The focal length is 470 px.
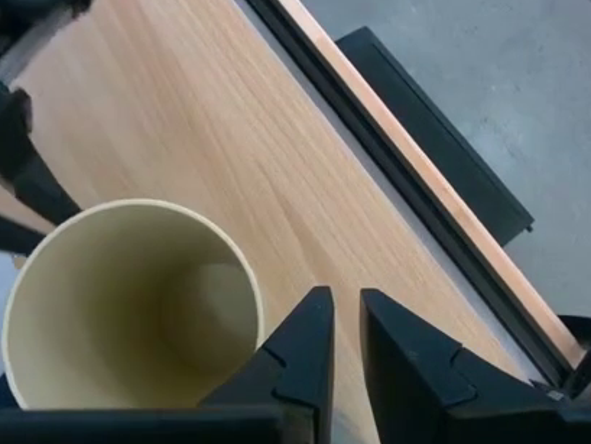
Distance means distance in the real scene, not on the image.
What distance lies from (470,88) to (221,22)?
121.6 cm

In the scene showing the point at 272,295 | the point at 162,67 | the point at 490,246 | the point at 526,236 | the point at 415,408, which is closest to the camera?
the point at 415,408

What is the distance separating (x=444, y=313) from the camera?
270 millimetres

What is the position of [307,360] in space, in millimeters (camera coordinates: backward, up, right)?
(-70, -21, 2)

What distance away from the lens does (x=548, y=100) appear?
1342 mm

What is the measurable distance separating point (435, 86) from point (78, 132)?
4.066 ft

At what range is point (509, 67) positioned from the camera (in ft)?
4.467

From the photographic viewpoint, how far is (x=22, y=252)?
19.1 centimetres

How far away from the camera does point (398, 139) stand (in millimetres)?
431

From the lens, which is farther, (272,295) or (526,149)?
(526,149)

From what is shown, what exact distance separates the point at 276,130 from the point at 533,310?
0.283 meters

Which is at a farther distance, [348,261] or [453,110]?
[453,110]

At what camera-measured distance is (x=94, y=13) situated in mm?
302

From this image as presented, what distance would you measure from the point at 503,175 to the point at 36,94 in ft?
4.118

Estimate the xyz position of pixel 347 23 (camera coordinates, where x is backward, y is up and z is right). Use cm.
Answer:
(-138.9, 58.5, 15.5)

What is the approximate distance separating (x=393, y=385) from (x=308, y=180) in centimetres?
21.0

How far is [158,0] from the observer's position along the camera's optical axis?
30.2cm

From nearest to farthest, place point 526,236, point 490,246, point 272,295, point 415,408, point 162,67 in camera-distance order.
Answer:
point 415,408 < point 272,295 < point 162,67 < point 490,246 < point 526,236

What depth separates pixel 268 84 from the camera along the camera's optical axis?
0.966 ft

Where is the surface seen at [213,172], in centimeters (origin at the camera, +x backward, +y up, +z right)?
(-28.5, 2.9, -4.9)

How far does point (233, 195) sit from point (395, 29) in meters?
1.278

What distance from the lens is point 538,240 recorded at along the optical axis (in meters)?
1.270

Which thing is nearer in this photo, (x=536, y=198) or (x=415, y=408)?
(x=415, y=408)
